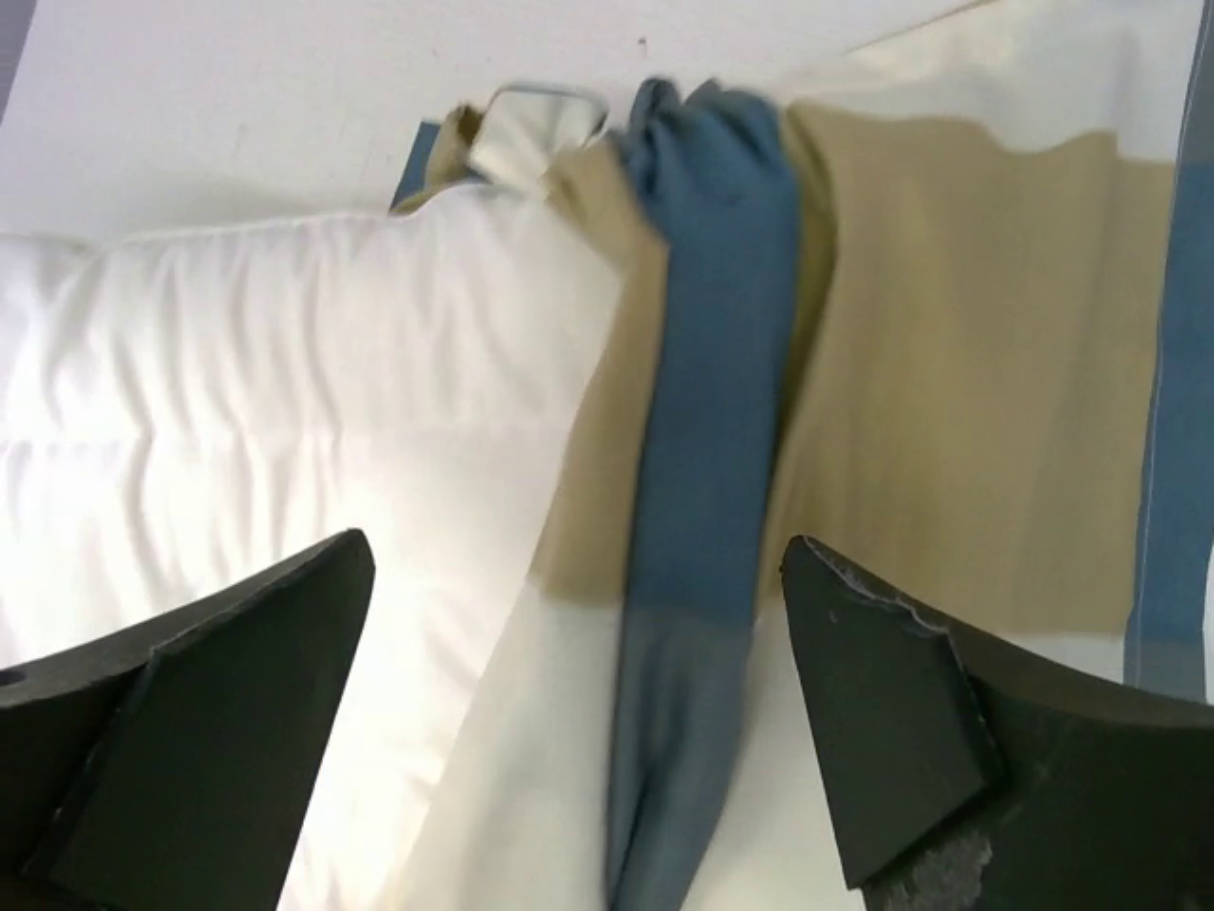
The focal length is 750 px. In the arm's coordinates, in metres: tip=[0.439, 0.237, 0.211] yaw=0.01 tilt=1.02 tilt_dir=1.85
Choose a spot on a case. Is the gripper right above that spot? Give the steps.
Case: at (911, 342)
Where the gripper would land: (696, 541)
Gap right in the picture ≈ 0.061 m
Gap up in the picture ≈ 0.065 m
Picture right, in the arm's axes = (cos(yaw), sin(yaw)) = (cos(0.01), sin(0.01)) = (1.000, 0.010)
Picture up, in the arm's axes = (-sin(yaw), cos(yaw)) = (-0.010, 1.000)
Move = gap right × picture right + gap up × picture up = 0.061 × (1.000, 0.010) + 0.065 × (-0.010, 1.000) = (0.060, 0.066) m
Goal = tip + move = (0.439, 0.237) + (0.060, 0.066) = (0.499, 0.303) m
Distance to move = √(0.060² + 0.066²) = 0.089 m
Lined up (within 0.02 m)? 0.089 ≥ 0.02, so no
